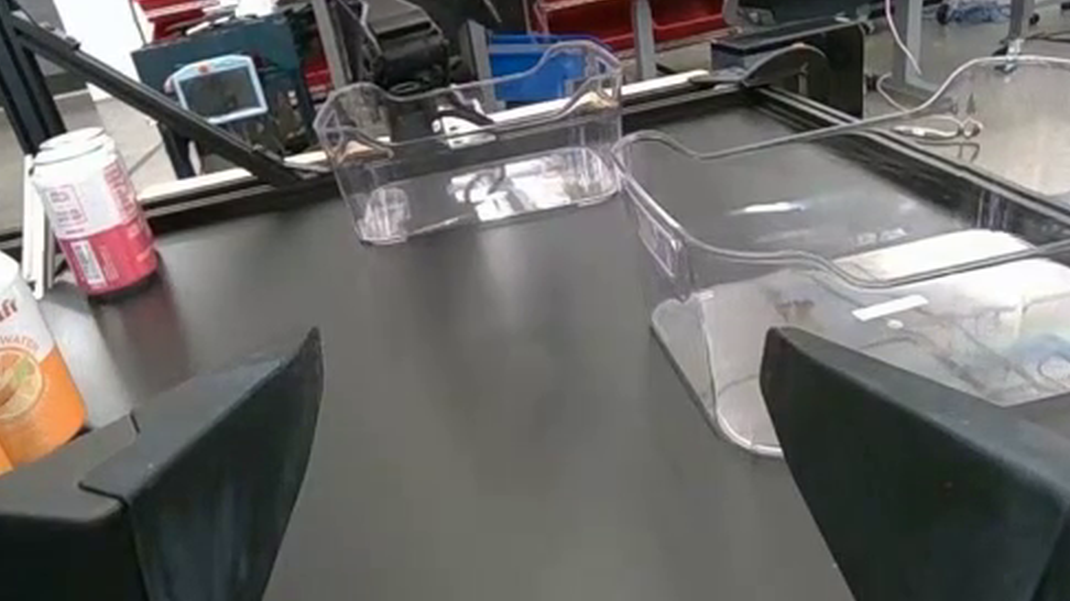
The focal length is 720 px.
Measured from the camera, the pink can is 57.7cm away.
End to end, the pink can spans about 14.2cm.
